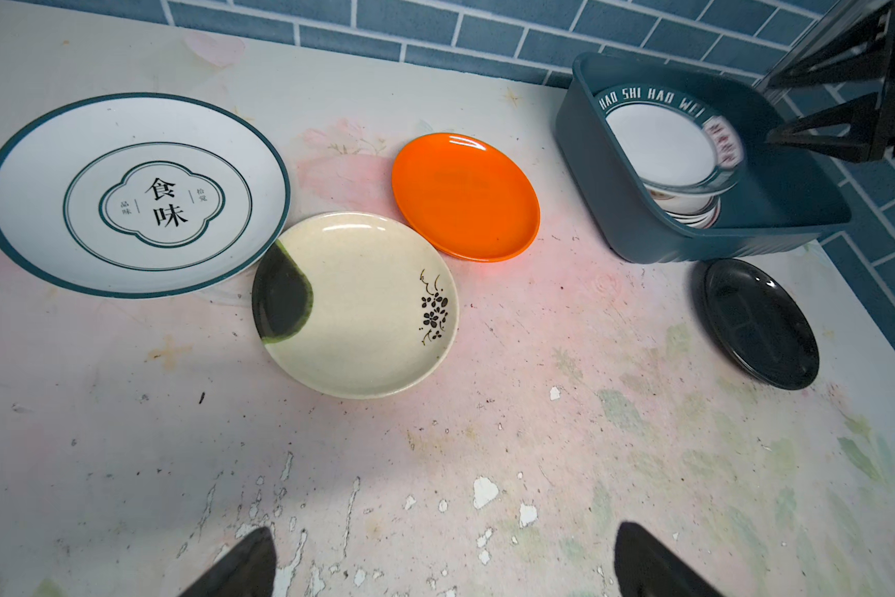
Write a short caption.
Assorted plates on a worn surface beside a teal bin of dishes.
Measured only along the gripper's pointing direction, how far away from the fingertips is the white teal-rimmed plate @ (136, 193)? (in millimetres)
about 228 millimeters
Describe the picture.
Several plates, including orange, cream, black and white teal-rimmed ones, lie on a worn, stained white surface beside a dark teal bin holding more dishes, with a blue tile-patterned wall behind.
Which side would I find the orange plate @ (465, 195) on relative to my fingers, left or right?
right
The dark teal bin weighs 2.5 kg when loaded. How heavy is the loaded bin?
The loaded bin weighs 2.5 kg.
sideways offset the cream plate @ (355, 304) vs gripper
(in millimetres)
left by 68 millimeters
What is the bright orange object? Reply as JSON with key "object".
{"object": "plate"}
